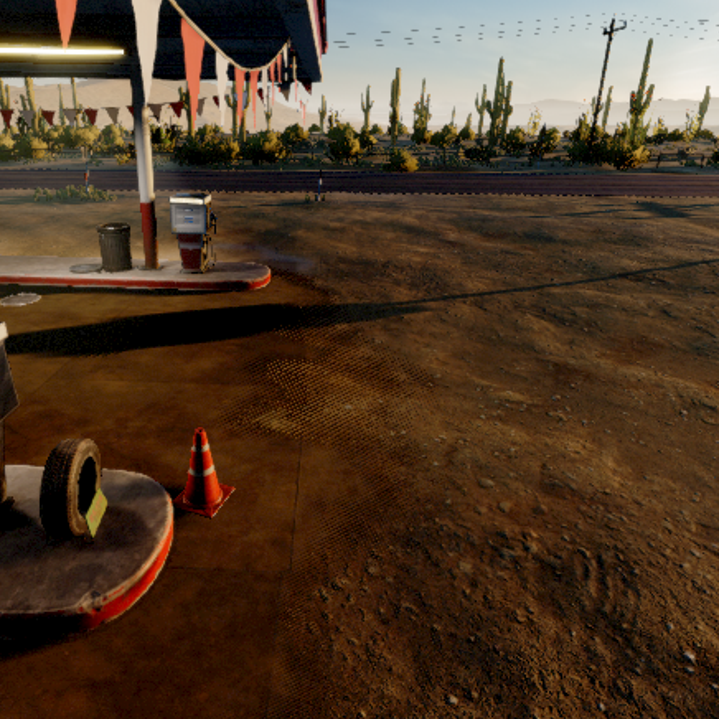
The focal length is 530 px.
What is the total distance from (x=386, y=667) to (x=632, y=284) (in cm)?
988

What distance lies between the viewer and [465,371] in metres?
7.41

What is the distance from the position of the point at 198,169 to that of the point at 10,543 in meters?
28.6

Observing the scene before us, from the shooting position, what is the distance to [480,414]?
253 inches

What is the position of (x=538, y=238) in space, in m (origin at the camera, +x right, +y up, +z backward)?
(4.79, 3.37, -14.53)

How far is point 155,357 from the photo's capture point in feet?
23.6

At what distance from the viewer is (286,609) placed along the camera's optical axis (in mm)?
3843

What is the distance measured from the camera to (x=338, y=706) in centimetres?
333

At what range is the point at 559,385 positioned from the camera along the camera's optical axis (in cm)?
718

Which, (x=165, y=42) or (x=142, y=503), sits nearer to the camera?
(x=142, y=503)

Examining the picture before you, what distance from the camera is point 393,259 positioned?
12339 mm

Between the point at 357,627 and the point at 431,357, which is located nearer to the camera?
the point at 357,627

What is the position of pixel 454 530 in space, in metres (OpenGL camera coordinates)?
(0.75, -1.37, -4.66)

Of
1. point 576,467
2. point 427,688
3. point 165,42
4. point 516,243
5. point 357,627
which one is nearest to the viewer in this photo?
point 427,688

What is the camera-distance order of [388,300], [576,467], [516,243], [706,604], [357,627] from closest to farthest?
1. [357,627]
2. [706,604]
3. [576,467]
4. [388,300]
5. [516,243]

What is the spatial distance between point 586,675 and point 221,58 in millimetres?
4106

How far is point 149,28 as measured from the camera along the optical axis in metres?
1.40

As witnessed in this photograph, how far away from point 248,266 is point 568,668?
9.03 meters

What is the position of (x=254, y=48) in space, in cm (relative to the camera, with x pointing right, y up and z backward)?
(-173, 517, -806)

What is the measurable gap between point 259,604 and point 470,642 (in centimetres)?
142

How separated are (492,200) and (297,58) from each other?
40.3ft

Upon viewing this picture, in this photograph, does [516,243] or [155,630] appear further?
[516,243]

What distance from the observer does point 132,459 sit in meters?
5.14
